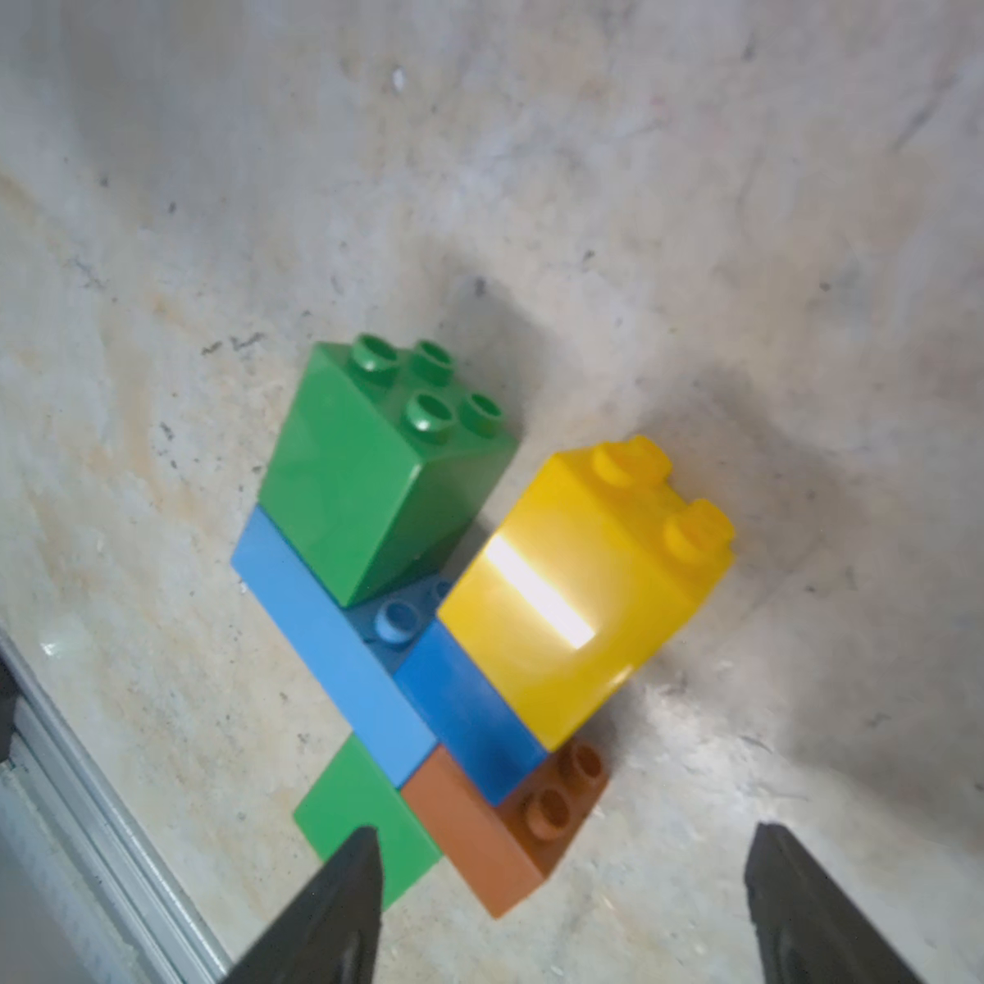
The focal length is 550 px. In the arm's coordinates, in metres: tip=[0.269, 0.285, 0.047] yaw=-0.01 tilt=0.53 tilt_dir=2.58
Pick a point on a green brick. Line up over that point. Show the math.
Green brick: pixel (394, 445)
Spot straight below the gripper: (642, 738)
Offset right in the image ≈ -0.036 m
Offset up in the image ≈ 0.062 m
Image right, in the arm's axes = (cos(yaw), sin(yaw)) = (cos(-0.01), sin(-0.01)) = (1.000, -0.010)
Image up, in the arm's axes = (-sin(yaw), cos(yaw)) = (0.010, 1.000)
Move = offset right × image right + offset up × image up = -0.036 × (1.000, -0.010) + 0.062 × (0.010, 1.000) = (-0.035, 0.062) m
Target = tip + move = (0.269, 0.285) + (-0.035, 0.062) = (0.234, 0.347) m
Distance to move = √((-0.035)² + 0.062²) = 0.071 m
Already lined up (within 0.02 m)? 0.071 ≥ 0.02, so no
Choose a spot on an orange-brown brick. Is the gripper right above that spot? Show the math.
Orange-brown brick: pixel (503, 845)
Spot straight below the gripper: (642, 738)
Offset right in the image ≈ -0.015 m
Offset up in the image ≈ -0.006 m
Image right, in the arm's axes = (cos(yaw), sin(yaw)) = (cos(-0.01), sin(-0.01)) = (1.000, -0.010)
Image up, in the arm's axes = (-sin(yaw), cos(yaw)) = (0.010, 1.000)
Move = offset right × image right + offset up × image up = -0.015 × (1.000, -0.010) + (-0.006) × (0.010, 1.000) = (-0.015, -0.006) m
Target = tip + move = (0.269, 0.285) + (-0.015, -0.006) = (0.254, 0.279) m
Distance to move = √((-0.015)² + (-0.006)²) = 0.016 m
Lined up (within 0.02 m)? 0.016 < 0.02, so yes
